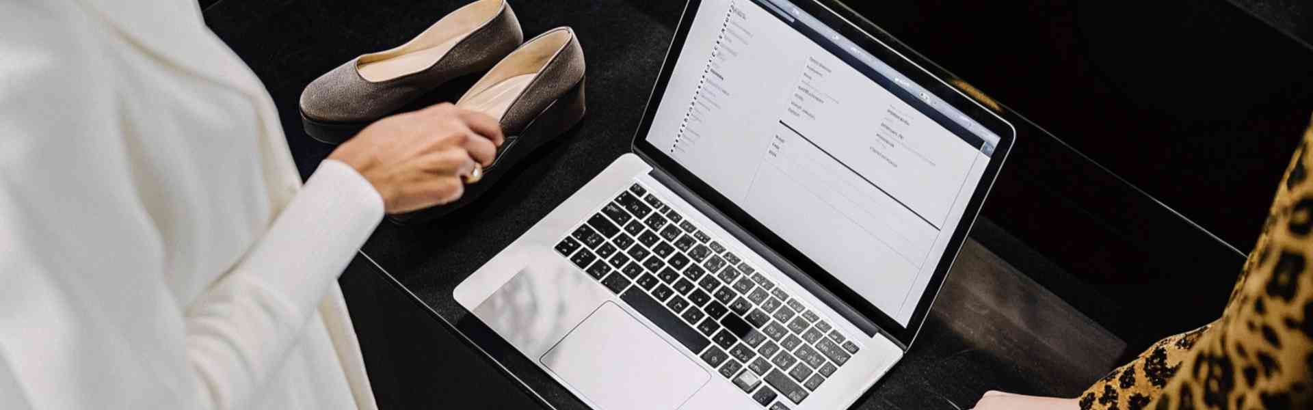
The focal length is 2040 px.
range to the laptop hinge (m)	1.86
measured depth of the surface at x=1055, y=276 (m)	1.92
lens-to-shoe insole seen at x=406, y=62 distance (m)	2.00
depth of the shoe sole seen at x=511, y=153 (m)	1.92
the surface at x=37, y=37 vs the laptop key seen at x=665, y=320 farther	laptop key seen at x=665, y=320
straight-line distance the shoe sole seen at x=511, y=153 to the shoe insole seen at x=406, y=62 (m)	0.17
